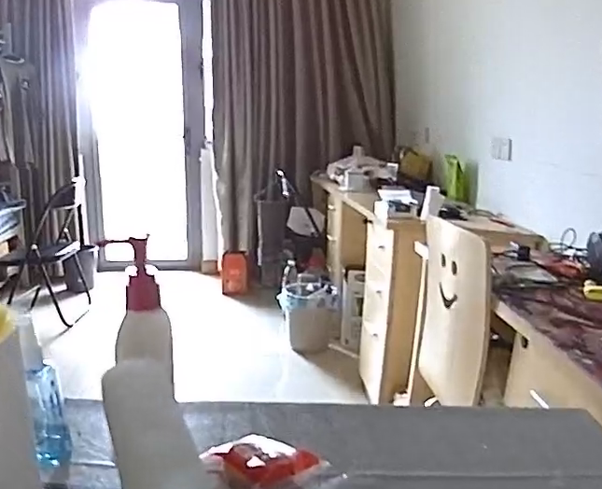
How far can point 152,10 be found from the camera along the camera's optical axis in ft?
12.240

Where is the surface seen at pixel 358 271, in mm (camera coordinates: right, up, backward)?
(276, -120, -2739)

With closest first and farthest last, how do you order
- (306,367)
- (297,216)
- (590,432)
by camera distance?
(590,432) → (306,367) → (297,216)

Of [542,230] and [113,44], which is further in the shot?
[113,44]

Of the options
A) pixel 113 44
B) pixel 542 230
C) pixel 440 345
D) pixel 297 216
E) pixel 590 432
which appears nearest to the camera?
pixel 590 432

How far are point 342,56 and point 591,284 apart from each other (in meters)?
2.939

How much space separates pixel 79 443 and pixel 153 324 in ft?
0.570

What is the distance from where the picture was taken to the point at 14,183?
11.158 ft

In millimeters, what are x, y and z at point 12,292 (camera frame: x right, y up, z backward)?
(-1725, -238, -3141)

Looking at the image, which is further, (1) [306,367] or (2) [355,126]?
(2) [355,126]

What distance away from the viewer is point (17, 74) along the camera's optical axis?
329.4 centimetres

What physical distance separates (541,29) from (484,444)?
1.806 m

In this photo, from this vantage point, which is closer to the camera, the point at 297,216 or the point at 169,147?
the point at 297,216

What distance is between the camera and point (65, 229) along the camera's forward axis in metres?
3.260

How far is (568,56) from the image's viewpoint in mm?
1687

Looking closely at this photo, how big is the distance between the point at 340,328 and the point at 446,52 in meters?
1.533

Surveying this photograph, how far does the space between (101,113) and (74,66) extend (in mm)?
399

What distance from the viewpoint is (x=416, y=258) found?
6.200 ft

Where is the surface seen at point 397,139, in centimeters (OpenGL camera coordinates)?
(65.7, 72.0, -379.7)

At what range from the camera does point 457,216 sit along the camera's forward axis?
2.115 metres

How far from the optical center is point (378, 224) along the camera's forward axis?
6.778ft

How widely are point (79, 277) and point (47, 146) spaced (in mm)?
991

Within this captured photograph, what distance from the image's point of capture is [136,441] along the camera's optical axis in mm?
132
